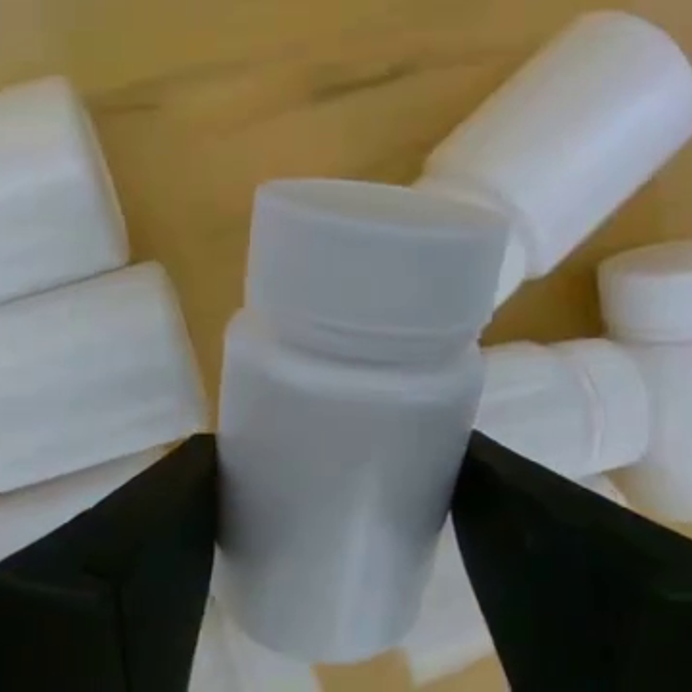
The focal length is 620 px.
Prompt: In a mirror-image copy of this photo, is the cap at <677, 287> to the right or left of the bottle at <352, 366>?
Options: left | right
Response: left

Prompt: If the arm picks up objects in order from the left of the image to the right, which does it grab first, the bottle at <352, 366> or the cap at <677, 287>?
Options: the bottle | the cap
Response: the bottle

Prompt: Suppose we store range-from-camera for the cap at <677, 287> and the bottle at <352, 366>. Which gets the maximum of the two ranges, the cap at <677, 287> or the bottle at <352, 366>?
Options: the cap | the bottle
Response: the cap

